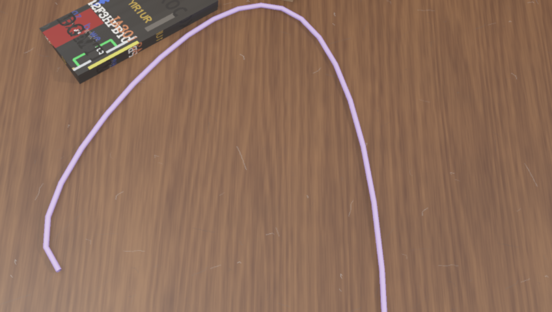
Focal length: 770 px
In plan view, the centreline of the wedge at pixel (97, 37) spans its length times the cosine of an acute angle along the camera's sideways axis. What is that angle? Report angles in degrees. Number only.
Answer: 37
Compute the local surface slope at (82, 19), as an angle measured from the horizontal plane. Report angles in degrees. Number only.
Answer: 12
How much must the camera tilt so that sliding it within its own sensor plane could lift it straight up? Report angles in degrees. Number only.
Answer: 64
